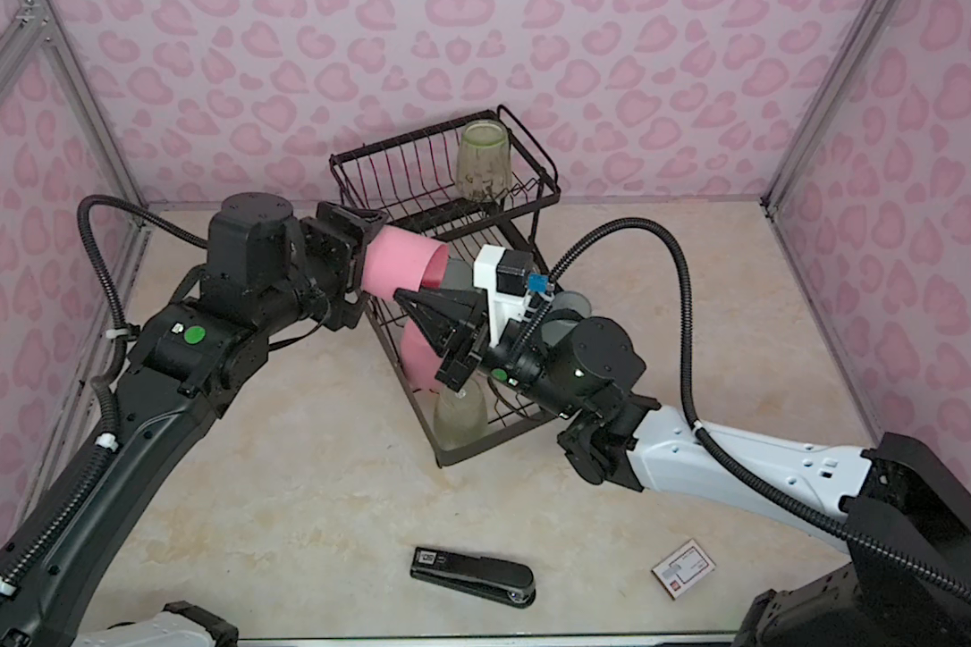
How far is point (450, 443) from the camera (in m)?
0.880
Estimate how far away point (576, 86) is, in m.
1.084
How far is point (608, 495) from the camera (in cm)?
89.0
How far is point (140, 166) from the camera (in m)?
1.193
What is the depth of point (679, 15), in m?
0.990
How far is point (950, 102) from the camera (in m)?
0.869
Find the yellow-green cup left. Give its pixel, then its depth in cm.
(484, 146), 91.2 cm
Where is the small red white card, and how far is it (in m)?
(688, 565), 0.822 m
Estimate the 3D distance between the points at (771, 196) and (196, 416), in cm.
113.4
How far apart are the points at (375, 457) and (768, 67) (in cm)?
85.1
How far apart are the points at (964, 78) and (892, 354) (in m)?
0.394
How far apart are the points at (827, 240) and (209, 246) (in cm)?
104.8
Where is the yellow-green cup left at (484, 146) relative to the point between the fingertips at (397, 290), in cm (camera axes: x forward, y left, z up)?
25.2, -10.9, 18.6
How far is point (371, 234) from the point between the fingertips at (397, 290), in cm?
6.4
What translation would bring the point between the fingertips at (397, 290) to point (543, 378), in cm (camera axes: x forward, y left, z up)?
-3.4, -13.7, -8.0
